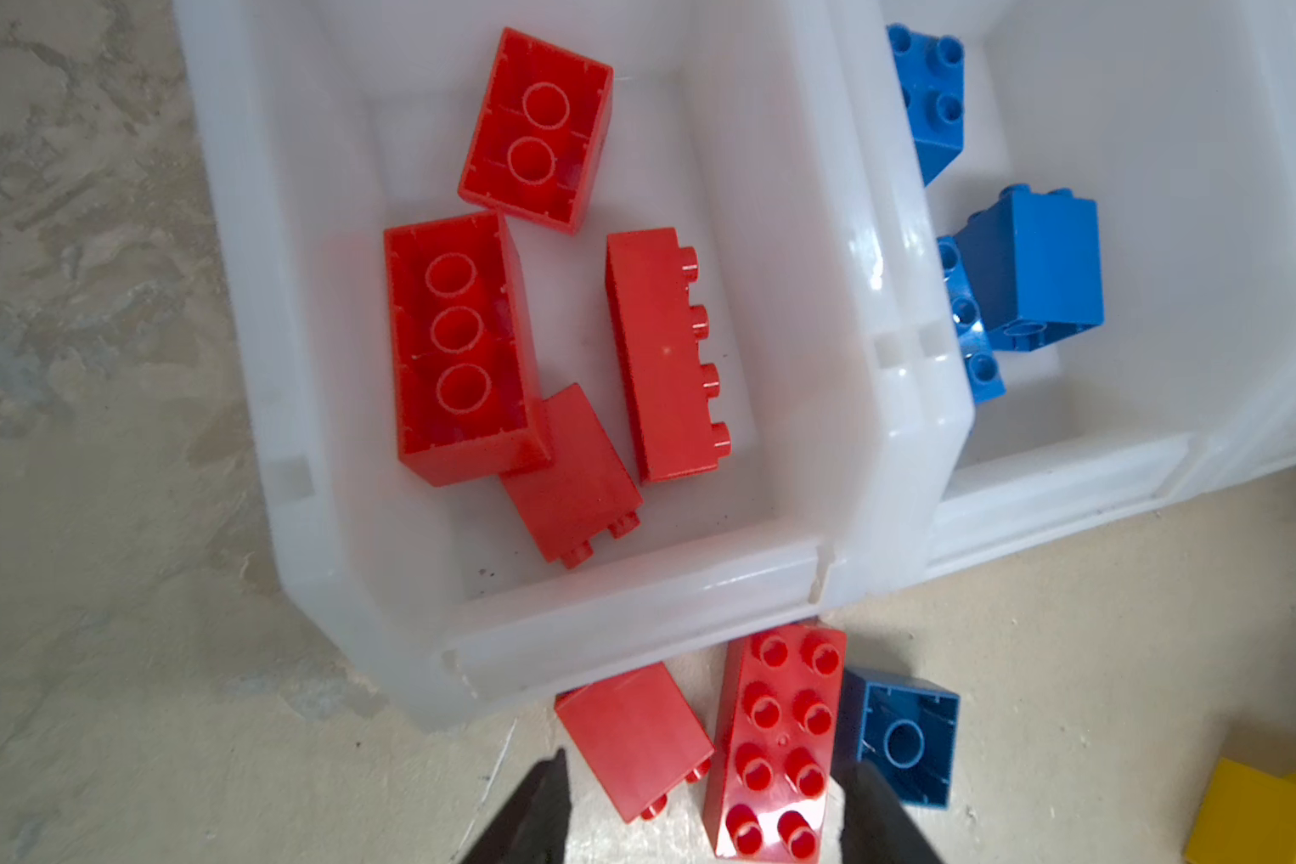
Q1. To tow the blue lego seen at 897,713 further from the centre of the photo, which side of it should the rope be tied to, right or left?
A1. Right.

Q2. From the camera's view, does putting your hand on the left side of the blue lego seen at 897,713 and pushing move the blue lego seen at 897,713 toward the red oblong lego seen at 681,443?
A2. No.

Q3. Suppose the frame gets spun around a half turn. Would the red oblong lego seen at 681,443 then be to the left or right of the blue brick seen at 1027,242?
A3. Right.

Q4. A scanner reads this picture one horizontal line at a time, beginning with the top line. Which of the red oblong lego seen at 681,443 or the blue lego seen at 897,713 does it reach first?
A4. The red oblong lego.

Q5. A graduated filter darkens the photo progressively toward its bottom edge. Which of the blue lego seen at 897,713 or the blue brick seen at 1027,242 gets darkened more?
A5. The blue lego.

